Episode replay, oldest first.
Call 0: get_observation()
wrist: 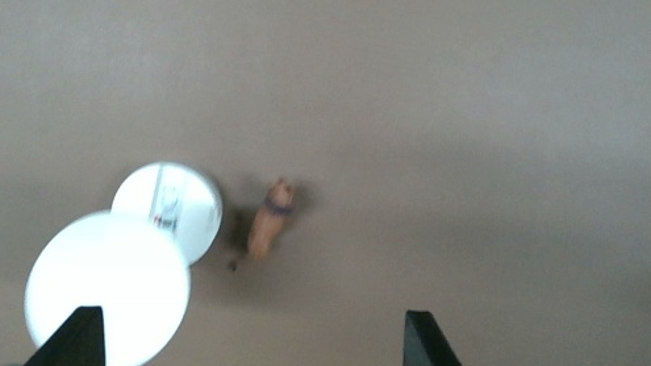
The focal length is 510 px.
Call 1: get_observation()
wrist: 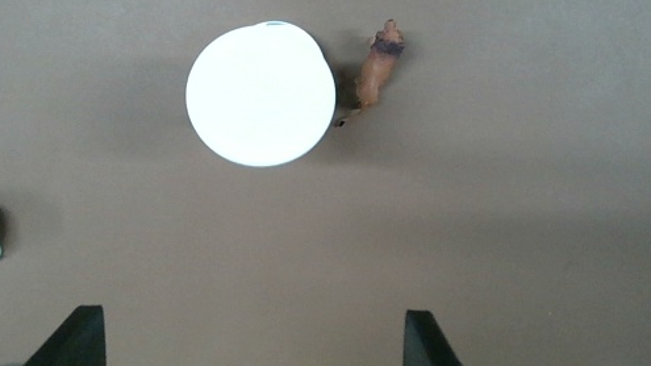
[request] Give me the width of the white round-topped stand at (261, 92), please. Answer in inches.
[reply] 4.5 inches
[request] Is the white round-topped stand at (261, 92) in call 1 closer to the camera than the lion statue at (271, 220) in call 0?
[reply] Yes
